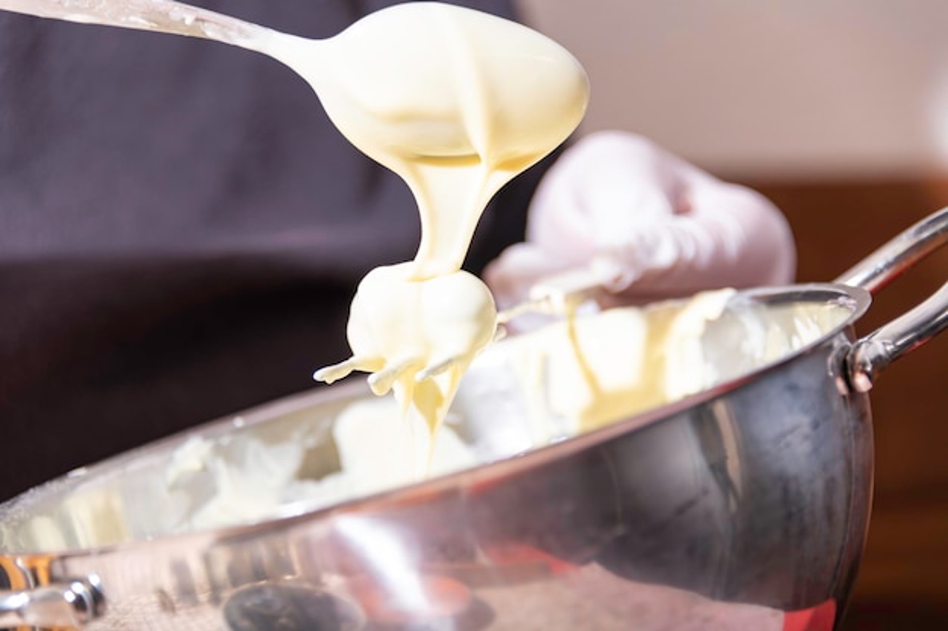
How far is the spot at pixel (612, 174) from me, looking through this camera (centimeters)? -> 70.8cm
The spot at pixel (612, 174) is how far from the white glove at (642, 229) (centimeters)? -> 5.3cm
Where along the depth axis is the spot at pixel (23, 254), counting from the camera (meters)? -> 0.684m
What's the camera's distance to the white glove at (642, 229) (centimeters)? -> 66.2cm
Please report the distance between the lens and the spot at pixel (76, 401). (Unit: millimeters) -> 712mm
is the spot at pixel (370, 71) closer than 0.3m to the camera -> Nope
